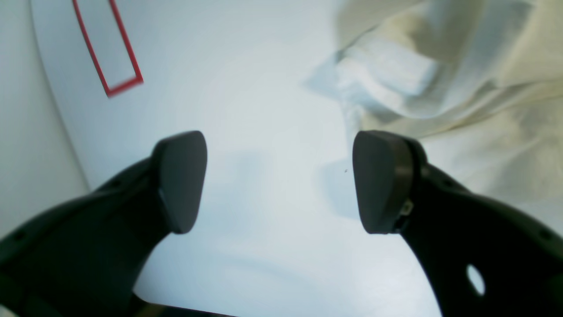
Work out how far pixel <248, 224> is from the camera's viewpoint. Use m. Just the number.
0.307
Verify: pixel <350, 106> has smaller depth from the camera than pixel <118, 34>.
Yes.
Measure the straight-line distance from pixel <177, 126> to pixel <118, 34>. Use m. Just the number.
0.153
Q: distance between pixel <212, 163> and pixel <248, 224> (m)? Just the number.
0.091
